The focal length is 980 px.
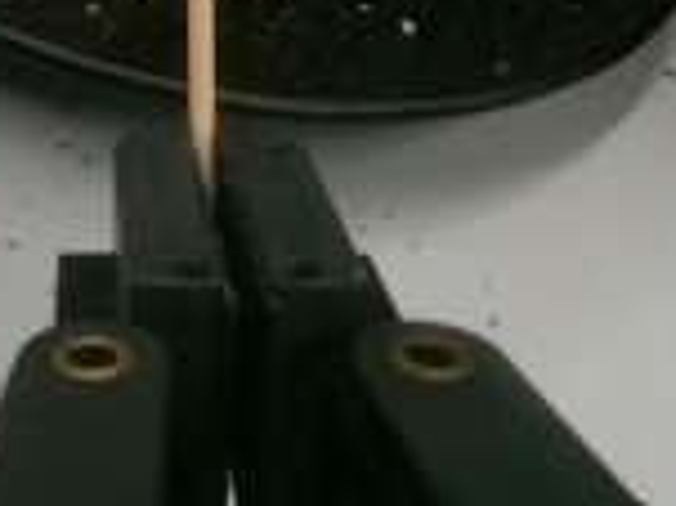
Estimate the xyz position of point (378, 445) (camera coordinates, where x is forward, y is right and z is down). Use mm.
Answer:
(67, 2, 12)

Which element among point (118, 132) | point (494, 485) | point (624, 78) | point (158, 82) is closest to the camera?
point (494, 485)

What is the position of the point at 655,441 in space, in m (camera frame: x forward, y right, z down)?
(0.167, 0.046, 0.028)

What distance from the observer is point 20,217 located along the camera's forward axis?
0.150m

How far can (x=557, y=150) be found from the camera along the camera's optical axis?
19.8cm

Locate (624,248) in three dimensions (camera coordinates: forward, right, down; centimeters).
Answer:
(18.8, 4.8, -0.1)

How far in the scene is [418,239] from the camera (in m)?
0.175

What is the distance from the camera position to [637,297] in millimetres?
182

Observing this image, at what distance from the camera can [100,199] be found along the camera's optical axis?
158mm

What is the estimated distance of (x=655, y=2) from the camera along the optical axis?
195mm

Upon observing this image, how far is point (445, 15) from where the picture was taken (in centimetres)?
18.7

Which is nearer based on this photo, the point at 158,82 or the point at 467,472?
the point at 467,472

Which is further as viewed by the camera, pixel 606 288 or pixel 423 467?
pixel 606 288

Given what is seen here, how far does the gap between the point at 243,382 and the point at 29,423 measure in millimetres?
23

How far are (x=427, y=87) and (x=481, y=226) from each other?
0.030 meters

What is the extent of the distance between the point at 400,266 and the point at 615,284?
0.125ft

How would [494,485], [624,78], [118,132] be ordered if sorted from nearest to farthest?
[494,485] → [118,132] → [624,78]

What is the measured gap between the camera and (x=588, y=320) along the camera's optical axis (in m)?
0.176

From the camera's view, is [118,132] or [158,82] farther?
[118,132]

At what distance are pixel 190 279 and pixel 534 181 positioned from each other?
125 mm

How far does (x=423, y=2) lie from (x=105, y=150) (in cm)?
6.8

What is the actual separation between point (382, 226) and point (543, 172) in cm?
3.7

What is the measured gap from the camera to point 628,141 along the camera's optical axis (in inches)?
8.09
